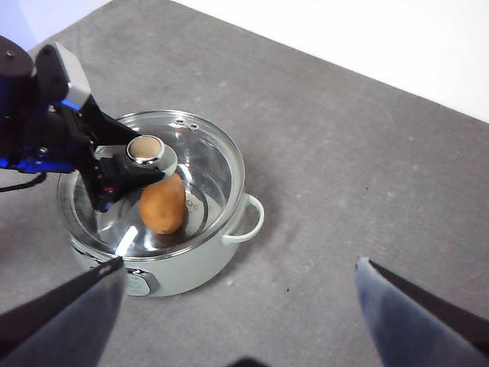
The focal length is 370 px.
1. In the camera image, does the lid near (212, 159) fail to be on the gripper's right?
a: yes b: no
a
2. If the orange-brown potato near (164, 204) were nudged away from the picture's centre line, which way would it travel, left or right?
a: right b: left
b
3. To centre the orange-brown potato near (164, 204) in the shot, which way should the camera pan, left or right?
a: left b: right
a
